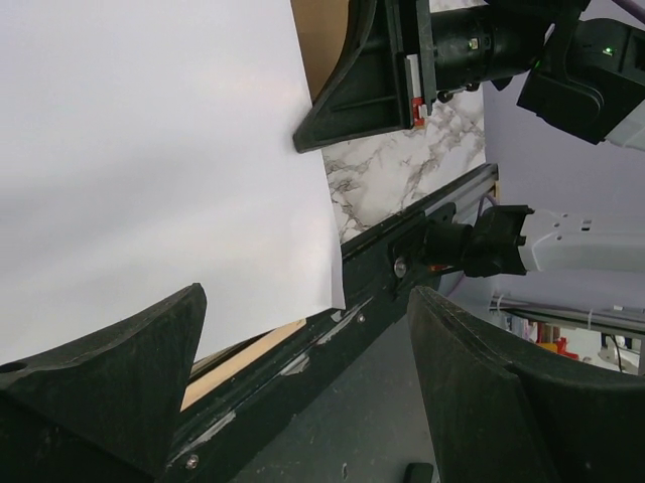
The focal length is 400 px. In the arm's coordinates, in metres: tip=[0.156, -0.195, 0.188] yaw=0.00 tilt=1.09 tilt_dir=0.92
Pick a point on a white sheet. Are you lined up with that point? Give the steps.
White sheet: at (155, 178)
Going straight down, the gripper lands at: (117, 257)
Gap right in the image ≈ 0.027 m
Gap up in the image ≈ 0.054 m
Image right, in the arm's axes = (cos(yaw), sin(yaw)) = (cos(0.00), sin(0.00)) = (1.000, 0.000)
Image up, in the arm's axes = (-sin(yaw), cos(yaw)) = (0.000, 1.000)
Move = gap right × image right + gap up × image up = 0.027 × (1.000, 0.000) + 0.054 × (0.000, 1.000) = (0.027, 0.054) m
Goal = tip + move = (0.156, -0.195) + (0.027, 0.054) = (0.183, -0.141) m
Distance to move = √(0.027² + 0.054²) = 0.060 m
Lined up (within 0.02 m)? 0.060 ≥ 0.02, so no
